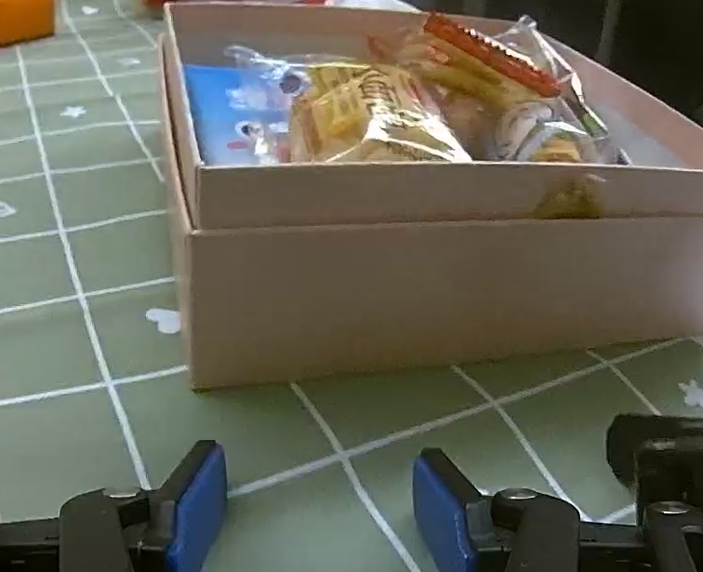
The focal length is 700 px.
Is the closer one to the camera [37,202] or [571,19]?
[37,202]

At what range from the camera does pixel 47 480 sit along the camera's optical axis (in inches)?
6.32

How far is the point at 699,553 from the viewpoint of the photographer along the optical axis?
8.4 cm

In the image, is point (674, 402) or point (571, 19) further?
point (571, 19)

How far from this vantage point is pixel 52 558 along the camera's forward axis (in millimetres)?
86

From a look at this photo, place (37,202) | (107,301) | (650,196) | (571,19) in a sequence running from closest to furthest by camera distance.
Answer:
(650,196) → (107,301) → (37,202) → (571,19)

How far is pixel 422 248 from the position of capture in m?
0.189

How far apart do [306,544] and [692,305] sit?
0.168m

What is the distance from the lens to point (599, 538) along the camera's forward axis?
0.303 feet

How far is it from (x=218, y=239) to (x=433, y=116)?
0.277 ft

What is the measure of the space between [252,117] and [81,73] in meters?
0.228

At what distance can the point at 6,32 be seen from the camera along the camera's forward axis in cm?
46.6

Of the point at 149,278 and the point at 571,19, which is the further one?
the point at 571,19

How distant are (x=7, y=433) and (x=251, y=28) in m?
0.236

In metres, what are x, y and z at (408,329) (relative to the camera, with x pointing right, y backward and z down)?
(0.017, -0.203, 0.013)

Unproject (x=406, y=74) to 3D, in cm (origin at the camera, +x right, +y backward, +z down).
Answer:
(1.9, -23.1, -7.2)

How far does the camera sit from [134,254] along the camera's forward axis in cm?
25.1

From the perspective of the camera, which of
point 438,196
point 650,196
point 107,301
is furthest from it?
point 107,301

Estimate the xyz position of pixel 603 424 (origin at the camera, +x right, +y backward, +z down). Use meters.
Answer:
(0.078, -0.202, 0.042)

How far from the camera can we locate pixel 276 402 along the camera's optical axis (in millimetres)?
195

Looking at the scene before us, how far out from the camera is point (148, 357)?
205 mm

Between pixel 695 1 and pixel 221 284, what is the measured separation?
223.0 cm

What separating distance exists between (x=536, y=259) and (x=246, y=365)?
0.090m
